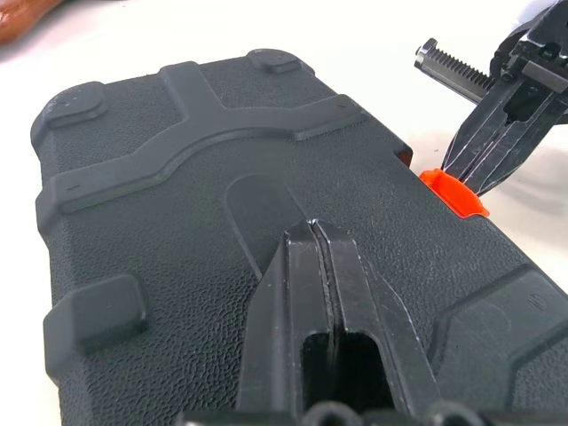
Report the depth value at the latch @ (452, 192). Measure in m.
Somewhere near 0.124 metres.
Report the depth value at pixel (550, 96). Measure in m.
Somewhere near 0.139 metres.
Report the depth value at pixel (104, 116). Measure in m.
Somewhere near 0.147 metres.
Report the depth value at pixel (477, 200). Measure in m.
Somewhere near 0.123 metres.
Report the depth value at pixel (58, 346). Measure in m.
Somewhere near 0.088 metres.
Report the depth value at pixel (342, 385). Measure in m.
Somewhere near 0.061 metres.
